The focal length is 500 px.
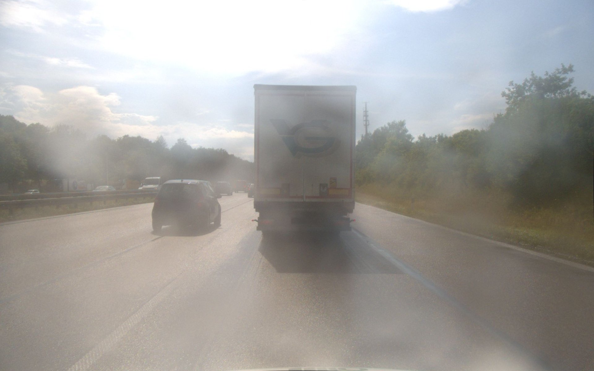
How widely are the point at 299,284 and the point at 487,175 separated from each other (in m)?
30.8

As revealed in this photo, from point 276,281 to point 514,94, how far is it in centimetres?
3040

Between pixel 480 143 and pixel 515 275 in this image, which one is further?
pixel 480 143

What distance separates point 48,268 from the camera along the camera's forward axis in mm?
8590

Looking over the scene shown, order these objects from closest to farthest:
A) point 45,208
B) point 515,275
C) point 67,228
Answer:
point 515,275 < point 67,228 < point 45,208

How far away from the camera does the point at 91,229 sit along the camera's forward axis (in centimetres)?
1561

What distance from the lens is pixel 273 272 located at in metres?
8.58

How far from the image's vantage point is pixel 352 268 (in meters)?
9.17

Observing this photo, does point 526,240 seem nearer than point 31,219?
Yes

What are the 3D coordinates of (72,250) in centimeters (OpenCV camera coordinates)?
(-494, 140, 1075)

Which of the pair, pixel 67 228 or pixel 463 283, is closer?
pixel 463 283

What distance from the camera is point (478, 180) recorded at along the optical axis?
1389 inches

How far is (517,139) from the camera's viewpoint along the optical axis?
27867 millimetres

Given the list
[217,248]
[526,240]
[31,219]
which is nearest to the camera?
[217,248]

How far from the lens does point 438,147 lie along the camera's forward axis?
167 ft

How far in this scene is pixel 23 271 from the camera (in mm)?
8355

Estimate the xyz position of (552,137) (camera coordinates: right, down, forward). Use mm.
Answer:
(12897, -2232, 25687)

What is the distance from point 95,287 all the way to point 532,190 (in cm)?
2536

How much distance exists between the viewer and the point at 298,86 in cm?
1257

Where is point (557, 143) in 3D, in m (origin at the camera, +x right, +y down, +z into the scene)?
(12.67, -1.83, 24.76)

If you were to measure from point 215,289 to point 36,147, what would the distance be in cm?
8338

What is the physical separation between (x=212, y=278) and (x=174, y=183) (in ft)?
25.0

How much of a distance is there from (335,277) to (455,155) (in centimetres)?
3983
